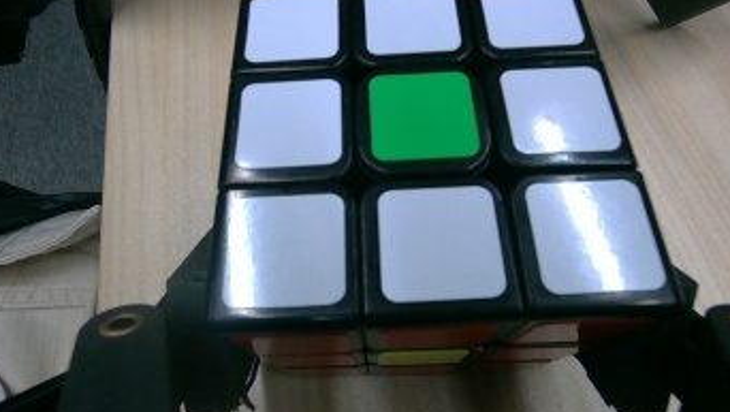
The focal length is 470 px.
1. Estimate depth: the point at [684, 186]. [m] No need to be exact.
0.12 m from the camera.
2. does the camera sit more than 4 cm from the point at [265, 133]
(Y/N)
Y
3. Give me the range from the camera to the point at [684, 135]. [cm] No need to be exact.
Estimated at 13 cm.
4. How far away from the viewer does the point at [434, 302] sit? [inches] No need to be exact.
Maybe 2 in.
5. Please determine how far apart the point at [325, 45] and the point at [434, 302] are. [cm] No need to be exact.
Around 4 cm, point to point.
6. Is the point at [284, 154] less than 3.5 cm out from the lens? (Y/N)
N
